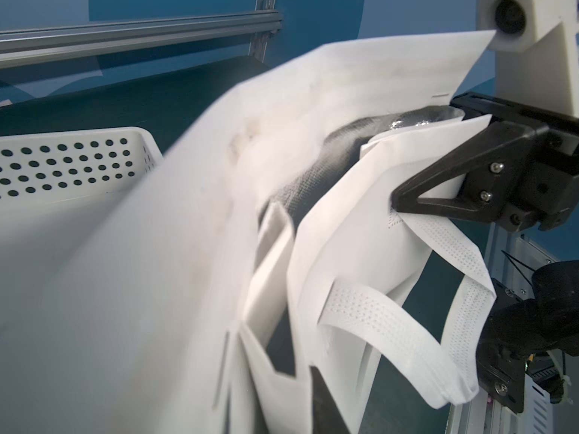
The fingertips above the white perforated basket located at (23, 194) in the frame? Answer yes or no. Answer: No.
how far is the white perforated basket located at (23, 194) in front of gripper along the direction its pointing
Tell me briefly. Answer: Close to 19.7 cm.
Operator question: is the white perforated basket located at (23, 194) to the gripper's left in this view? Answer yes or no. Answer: yes
